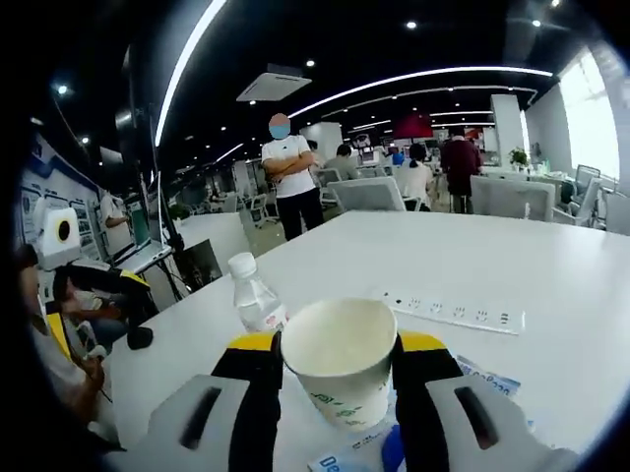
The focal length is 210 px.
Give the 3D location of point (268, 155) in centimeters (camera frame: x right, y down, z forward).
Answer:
(-55.4, -72.4, 164.4)

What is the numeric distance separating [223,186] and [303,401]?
5.955 meters

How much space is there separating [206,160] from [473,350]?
648.2cm

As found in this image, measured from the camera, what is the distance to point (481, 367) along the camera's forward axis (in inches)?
7.26

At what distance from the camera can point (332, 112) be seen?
484.3 cm

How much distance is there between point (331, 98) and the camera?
3.834m

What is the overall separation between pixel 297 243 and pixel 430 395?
74.0cm

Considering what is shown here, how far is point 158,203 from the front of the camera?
0.471 m

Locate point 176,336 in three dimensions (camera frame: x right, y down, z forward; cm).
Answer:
(-35.2, 22.1, 33.5)

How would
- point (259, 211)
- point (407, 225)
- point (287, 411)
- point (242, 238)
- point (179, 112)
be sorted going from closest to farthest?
point (287, 411) → point (407, 225) → point (242, 238) → point (179, 112) → point (259, 211)

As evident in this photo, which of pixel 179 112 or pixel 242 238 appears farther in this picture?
pixel 179 112

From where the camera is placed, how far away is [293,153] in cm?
168.8

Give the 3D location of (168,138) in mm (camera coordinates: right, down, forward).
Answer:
(-3880, -2408, 3358)

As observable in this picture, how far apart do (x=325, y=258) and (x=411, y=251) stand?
0.812 feet

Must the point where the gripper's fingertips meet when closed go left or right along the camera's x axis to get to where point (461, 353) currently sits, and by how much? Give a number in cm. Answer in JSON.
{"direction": "right", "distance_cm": 17.0}

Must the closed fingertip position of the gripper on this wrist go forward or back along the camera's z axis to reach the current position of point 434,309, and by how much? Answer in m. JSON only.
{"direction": "forward", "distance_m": 0.194}

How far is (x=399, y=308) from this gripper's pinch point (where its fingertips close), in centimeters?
25.6

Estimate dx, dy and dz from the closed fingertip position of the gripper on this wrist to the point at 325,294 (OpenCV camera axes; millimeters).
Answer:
(-26, 63, 309)

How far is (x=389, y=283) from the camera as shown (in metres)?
0.429

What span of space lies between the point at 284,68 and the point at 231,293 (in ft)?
10.996

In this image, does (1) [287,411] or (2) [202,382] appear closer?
(2) [202,382]

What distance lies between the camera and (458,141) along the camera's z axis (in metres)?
1.868

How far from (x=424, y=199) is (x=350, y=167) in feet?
3.891

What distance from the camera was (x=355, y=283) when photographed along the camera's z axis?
1.493 ft

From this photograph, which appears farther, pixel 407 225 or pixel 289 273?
pixel 407 225

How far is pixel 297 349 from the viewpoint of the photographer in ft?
0.294

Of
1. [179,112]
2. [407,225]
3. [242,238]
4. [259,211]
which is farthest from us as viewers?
[259,211]
